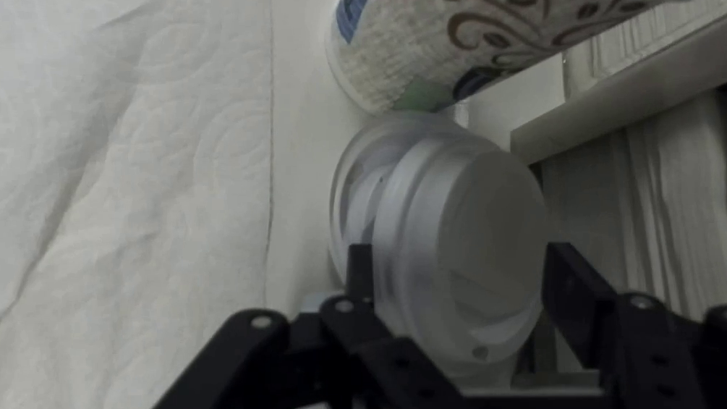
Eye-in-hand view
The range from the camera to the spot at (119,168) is 6 in.
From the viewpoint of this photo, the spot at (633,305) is 5 in away.
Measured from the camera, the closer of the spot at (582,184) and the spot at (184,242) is the spot at (184,242).
